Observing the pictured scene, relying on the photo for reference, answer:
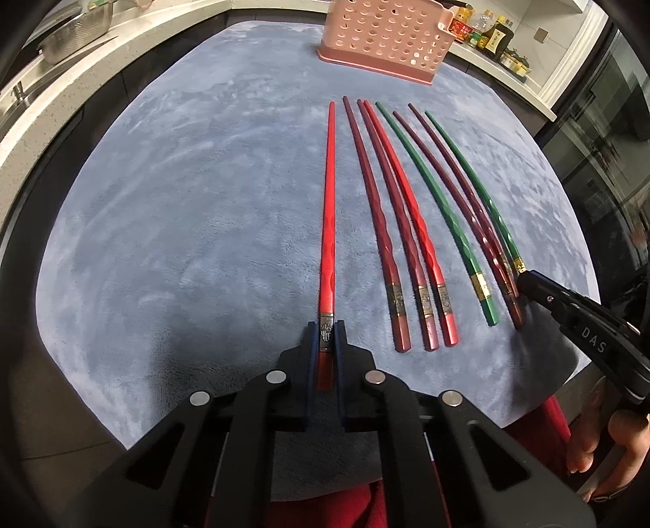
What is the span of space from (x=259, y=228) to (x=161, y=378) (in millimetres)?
102

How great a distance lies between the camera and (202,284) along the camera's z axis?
12.3 centimetres

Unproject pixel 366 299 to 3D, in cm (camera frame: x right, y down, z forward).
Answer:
(2.3, 2.0, 13.8)

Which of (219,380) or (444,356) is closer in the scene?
(219,380)

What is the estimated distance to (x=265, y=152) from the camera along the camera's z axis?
16.7 cm

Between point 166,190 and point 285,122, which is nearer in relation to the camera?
point 166,190

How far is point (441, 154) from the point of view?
213mm

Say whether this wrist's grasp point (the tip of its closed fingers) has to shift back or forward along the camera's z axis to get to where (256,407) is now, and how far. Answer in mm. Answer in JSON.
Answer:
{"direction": "back", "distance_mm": 72}

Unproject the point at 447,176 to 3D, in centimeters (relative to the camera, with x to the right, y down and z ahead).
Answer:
(10.8, -7.7, 19.3)

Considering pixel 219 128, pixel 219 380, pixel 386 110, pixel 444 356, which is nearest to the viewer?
pixel 219 380

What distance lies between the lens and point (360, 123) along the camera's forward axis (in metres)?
0.205

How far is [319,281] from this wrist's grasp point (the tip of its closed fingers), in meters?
0.026

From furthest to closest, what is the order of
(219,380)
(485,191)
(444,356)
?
(485,191)
(444,356)
(219,380)

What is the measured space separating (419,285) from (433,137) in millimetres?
174

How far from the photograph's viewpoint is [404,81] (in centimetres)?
28.2

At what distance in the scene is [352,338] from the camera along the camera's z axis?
12.8cm

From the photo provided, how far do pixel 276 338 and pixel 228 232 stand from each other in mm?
67

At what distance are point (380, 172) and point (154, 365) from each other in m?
0.198

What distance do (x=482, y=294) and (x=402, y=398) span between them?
125 millimetres

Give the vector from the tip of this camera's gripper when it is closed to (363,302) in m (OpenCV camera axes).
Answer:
(0.021, -0.013, 0.006)

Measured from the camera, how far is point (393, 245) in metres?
0.156

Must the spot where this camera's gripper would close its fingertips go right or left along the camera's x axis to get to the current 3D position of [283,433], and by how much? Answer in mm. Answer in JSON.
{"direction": "left", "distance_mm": 20}

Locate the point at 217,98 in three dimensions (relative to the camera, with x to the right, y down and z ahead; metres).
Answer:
(-0.107, -0.163, 0.189)

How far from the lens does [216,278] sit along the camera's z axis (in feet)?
0.413

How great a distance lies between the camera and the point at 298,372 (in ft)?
0.260

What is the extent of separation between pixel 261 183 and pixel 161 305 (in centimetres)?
9.8

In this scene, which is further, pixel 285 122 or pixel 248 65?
pixel 248 65
